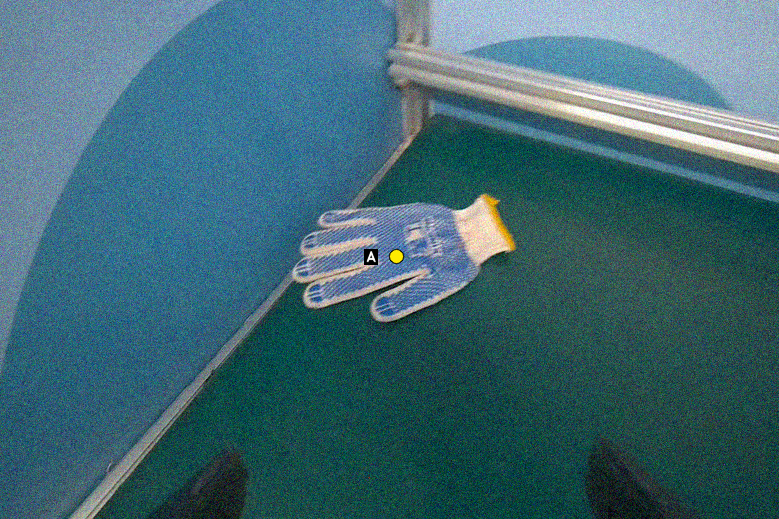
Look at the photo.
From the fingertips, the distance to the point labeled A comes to 243 mm.
